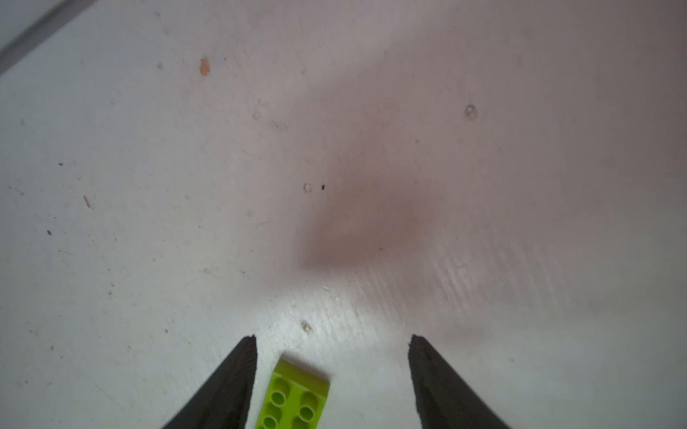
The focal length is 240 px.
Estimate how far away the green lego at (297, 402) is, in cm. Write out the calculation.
Physical size ≈ 3.1 cm
Edge pixels: (266, 392), (322, 410)
Size in pixels = sqrt((322 - 266)^2 + (410 - 392)^2) = 59 px
Distance = focal length * physical size / size in pixels = 240 * 3.1 / 59 = 12.6 cm
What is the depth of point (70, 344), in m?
0.169
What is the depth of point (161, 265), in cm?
14.3
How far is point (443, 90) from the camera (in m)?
0.101
